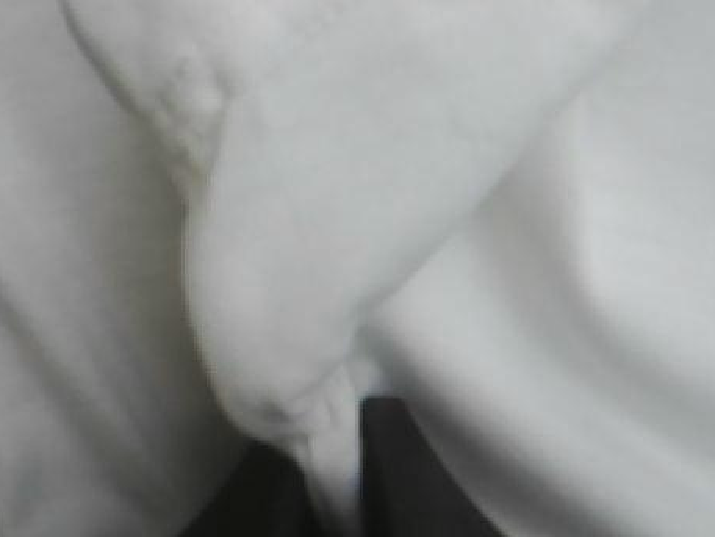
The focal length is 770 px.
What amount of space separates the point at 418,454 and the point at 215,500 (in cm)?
2.6

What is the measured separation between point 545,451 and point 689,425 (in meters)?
0.023

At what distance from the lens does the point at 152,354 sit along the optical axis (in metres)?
0.111

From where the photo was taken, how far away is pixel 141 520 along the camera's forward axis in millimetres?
115

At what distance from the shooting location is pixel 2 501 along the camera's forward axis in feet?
0.363

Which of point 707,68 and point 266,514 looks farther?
point 707,68

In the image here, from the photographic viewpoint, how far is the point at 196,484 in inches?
4.50

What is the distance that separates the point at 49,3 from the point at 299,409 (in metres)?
0.064

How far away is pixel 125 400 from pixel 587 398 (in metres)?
0.068

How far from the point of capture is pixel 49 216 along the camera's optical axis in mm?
106

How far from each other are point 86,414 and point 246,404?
0.079ft

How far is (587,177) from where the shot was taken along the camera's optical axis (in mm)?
114

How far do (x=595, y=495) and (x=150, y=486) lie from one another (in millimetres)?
65

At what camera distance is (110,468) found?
11.2 centimetres

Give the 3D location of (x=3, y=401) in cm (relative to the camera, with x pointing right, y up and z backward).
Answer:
(-5.0, -1.9, -10.9)

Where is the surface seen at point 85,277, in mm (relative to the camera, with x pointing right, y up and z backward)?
(-38, -1, -108)

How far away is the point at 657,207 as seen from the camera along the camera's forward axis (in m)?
0.117

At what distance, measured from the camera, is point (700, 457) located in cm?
12.1

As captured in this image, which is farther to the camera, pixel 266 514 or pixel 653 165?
pixel 653 165

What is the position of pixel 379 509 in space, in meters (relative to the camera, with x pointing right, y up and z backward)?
(0.003, -0.028, -0.092)
